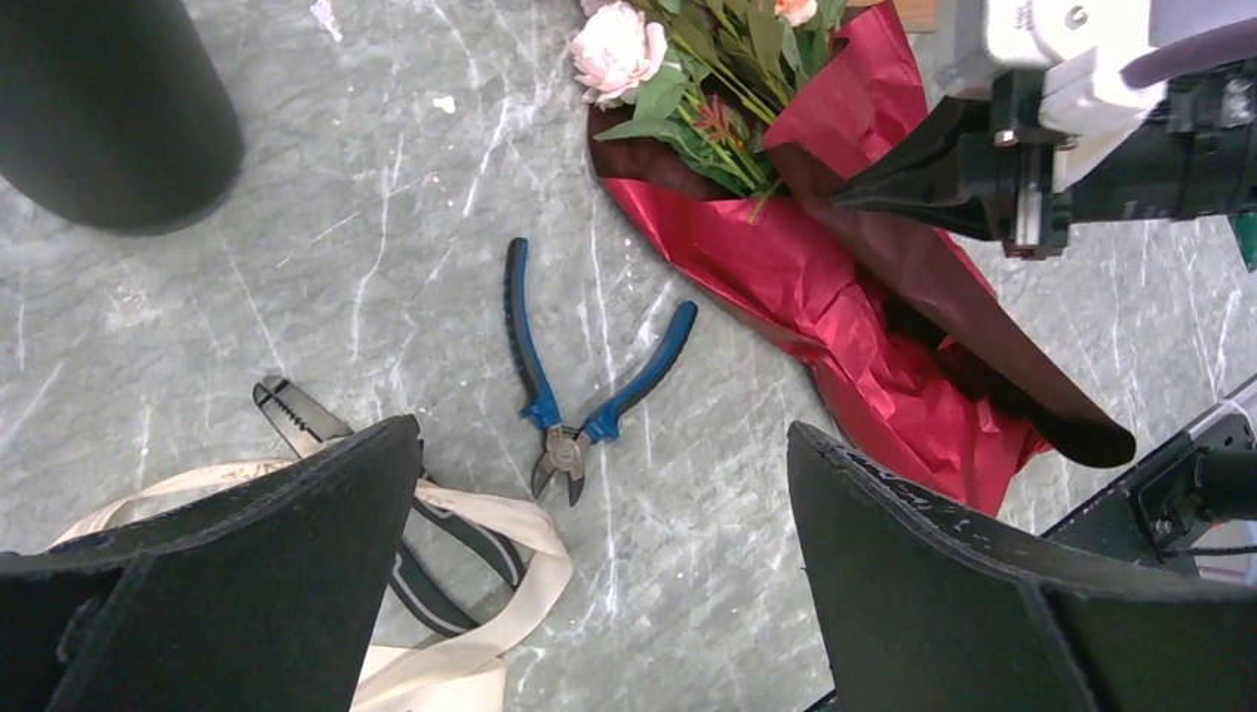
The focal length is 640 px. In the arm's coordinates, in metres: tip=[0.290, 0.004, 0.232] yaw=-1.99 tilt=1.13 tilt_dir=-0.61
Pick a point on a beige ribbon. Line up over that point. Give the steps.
Beige ribbon: at (446, 675)
Where the gripper would land: (472, 467)
Gap right in the image ≈ -0.007 m
Gap up in the image ≈ -0.107 m
Image right, in the arm's axes = (cos(yaw), sin(yaw)) = (cos(-1.99), sin(-1.99)) = (-0.407, -0.913)
Image up, in the arm's axes = (-sin(yaw), cos(yaw)) = (0.913, -0.407)
Move = gap right * image right + gap up * image up = -0.007 * (-0.407, -0.913) + (-0.107) * (0.913, -0.407) = (-0.095, 0.050) m
Goal = tip + move = (0.290, 0.004) + (-0.095, 0.050) = (0.195, 0.054) m
Length of the move = sqrt((-0.095)^2 + 0.050^2) = 0.107 m
Lined up before moving (within 0.02 m)? 0.107 >= 0.02, so no
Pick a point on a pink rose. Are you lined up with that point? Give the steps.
Pink rose: at (617, 45)
Where the gripper would land: (472, 467)
Gap right in the image ≈ 0.061 m
Gap up in the image ≈ 0.241 m
Image right, in the arm's axes = (cos(yaw), sin(yaw)) = (cos(-1.99), sin(-1.99)) = (-0.407, -0.913)
Image up, in the arm's axes = (-sin(yaw), cos(yaw)) = (0.913, -0.407)
Move = gap right * image right + gap up * image up = 0.061 * (-0.407, -0.913) + 0.241 * (0.913, -0.407) = (0.195, -0.154) m
Goal = tip + move = (0.290, 0.004) + (0.195, -0.154) = (0.485, -0.150) m
Length of the move = sqrt(0.195^2 + (-0.154)^2) = 0.248 m
Lined up (within 0.02 m)? 0.248 >= 0.02, so no
